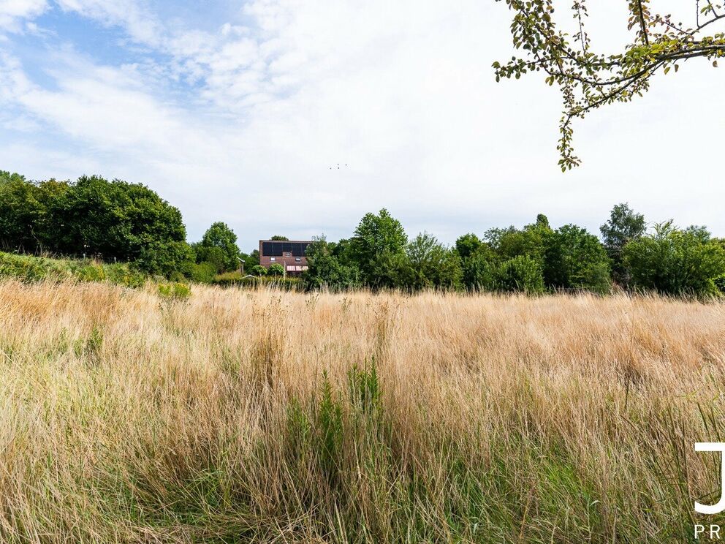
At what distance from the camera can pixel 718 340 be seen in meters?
3.98

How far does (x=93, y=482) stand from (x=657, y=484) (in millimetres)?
2434

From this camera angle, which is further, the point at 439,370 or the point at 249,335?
the point at 249,335

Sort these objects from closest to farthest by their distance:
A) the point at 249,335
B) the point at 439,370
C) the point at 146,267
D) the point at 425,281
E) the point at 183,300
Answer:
the point at 439,370, the point at 249,335, the point at 183,300, the point at 425,281, the point at 146,267

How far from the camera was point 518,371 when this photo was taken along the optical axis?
2863 millimetres

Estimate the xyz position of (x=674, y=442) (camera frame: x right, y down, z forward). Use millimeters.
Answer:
(1493, 817, 1742)

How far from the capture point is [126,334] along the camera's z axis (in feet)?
14.1

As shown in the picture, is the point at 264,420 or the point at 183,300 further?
the point at 183,300

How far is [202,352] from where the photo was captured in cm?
351

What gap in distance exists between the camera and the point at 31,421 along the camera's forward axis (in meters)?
2.06

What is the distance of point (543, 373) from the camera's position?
291cm

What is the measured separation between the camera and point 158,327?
495cm

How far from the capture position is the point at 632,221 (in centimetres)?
4059

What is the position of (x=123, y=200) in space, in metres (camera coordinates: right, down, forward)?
(-15.64, -4.66, 23.77)

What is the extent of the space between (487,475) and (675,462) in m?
0.77

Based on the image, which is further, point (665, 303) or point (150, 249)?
point (150, 249)

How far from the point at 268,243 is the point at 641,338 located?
71.3 m

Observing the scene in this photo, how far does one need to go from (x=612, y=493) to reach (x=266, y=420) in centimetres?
172

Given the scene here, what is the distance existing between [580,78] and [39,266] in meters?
10.9

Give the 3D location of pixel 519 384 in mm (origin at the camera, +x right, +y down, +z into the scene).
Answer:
(1121, 798, 2588)

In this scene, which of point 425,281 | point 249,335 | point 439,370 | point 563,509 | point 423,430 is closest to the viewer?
point 563,509

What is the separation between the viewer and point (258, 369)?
298cm

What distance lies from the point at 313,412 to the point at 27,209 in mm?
40300
